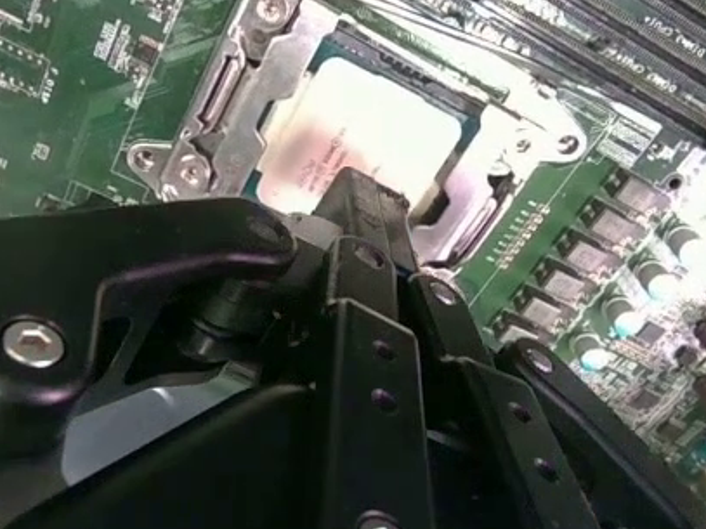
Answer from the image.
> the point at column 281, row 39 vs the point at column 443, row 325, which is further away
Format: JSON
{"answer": "point at column 281, row 39"}
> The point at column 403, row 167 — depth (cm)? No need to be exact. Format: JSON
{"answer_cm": 17}
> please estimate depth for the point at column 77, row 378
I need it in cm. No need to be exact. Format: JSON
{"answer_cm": 7}
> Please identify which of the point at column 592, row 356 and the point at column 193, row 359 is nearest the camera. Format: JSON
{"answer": "point at column 193, row 359"}
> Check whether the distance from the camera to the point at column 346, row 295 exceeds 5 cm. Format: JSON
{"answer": true}
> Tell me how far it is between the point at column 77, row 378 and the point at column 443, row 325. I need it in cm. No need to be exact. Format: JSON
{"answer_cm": 7}
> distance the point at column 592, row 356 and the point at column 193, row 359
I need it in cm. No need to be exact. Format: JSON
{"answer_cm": 14}
